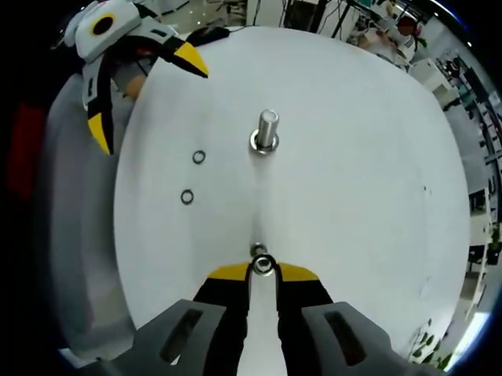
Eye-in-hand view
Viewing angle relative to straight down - 12°
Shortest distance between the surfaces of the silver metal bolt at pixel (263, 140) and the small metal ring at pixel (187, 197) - 9 centimetres
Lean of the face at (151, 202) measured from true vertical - 90°
